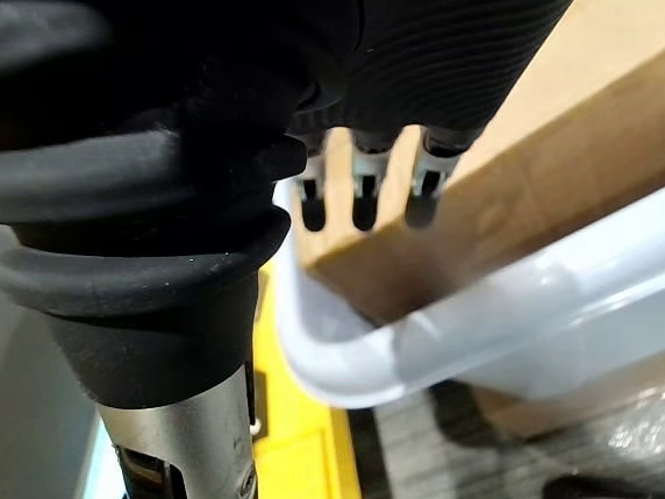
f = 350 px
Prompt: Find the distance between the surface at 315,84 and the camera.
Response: Depth: 62 mm.

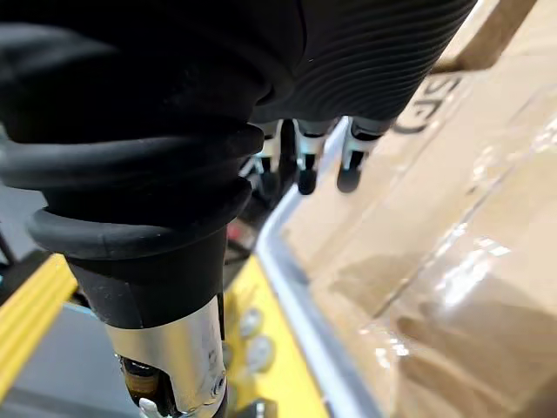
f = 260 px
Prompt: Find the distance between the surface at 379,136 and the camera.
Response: Depth: 120 mm.

